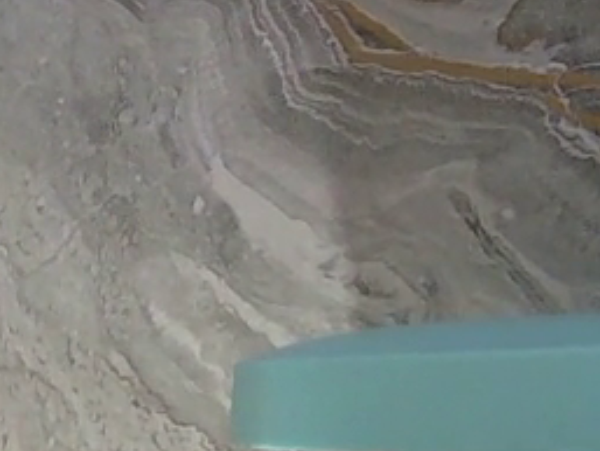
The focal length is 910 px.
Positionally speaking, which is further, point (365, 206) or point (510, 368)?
point (365, 206)

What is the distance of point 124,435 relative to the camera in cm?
15.3

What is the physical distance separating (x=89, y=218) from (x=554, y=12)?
88 mm

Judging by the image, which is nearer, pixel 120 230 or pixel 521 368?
pixel 521 368

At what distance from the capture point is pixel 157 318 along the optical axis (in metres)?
0.153

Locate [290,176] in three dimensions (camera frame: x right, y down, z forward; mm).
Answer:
(-1, -8, 144)

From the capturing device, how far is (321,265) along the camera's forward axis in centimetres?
13.8

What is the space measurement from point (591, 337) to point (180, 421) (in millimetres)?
91

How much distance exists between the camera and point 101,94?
169 millimetres

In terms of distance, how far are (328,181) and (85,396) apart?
0.059 m

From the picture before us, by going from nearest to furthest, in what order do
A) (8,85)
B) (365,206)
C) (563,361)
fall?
(563,361)
(365,206)
(8,85)

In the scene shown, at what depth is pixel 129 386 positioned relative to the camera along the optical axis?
15.4cm

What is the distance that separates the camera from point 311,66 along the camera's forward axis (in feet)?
0.477

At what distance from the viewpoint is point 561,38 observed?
0.124 meters

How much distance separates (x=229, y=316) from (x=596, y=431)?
0.088 m

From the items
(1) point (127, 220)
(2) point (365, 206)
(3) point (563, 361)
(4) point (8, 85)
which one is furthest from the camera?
(4) point (8, 85)

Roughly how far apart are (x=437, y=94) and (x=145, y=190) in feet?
0.181

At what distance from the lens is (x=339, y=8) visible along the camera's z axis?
0.144 meters

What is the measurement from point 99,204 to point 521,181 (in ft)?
0.255

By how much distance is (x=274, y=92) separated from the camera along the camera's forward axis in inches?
5.84

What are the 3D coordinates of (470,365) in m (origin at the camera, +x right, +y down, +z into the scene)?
(0.013, 0.011, 0.068)

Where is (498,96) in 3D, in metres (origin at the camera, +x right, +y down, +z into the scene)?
(0.028, -0.018, 0.128)
